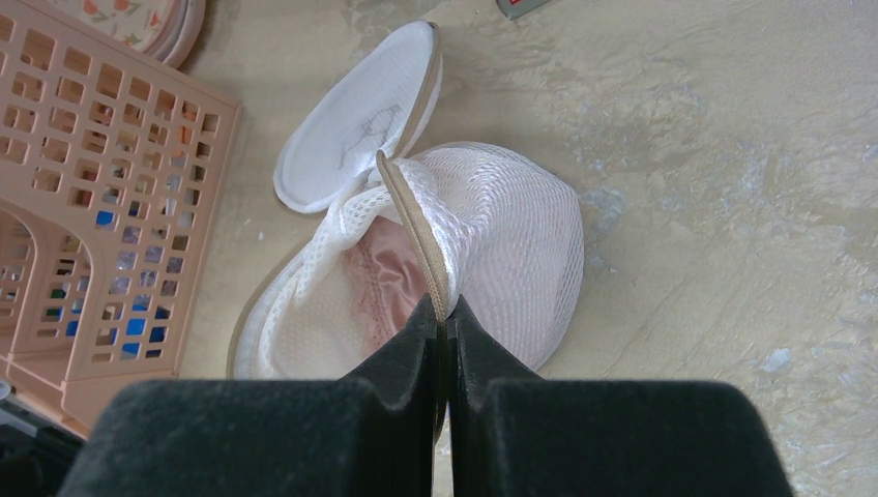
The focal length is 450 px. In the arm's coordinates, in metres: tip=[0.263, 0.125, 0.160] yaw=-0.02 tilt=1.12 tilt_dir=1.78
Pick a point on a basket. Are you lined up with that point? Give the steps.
Basket: pixel (117, 132)
Where the gripper would land if lowered vertically: (543, 317)
Gap right in the image ≈ -0.283 m
Gap up in the image ≈ 0.134 m
Image right, in the arm's axes = (cos(yaw), sin(yaw)) = (cos(-0.02), sin(-0.02)) = (1.000, -0.020)
Image up, in the arm's axes = (-sin(yaw), cos(yaw)) = (0.020, 1.000)
Move = gap right × image right + gap up × image up = -0.283 × (1.000, -0.020) + 0.134 × (0.020, 1.000) = (-0.280, 0.140) m
Goal = tip + move = (0.263, 0.125) + (-0.280, 0.140) = (-0.017, 0.265) m
Length of the move = √((-0.280)² + 0.140²) = 0.313 m
Lined up (within 0.02 m)? 0.313 ≥ 0.02, so no
